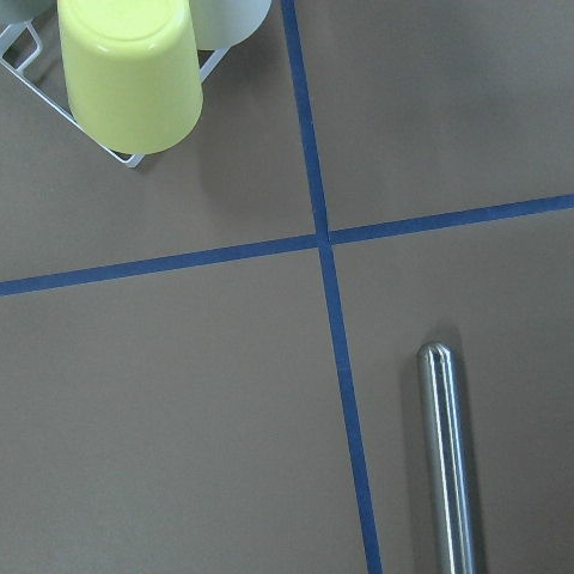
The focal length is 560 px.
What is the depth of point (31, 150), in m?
0.402
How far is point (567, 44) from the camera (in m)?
0.390
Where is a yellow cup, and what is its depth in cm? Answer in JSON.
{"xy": [130, 62], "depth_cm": 24.8}
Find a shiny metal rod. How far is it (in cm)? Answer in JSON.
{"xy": [447, 463], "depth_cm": 37.0}
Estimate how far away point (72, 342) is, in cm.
39.7
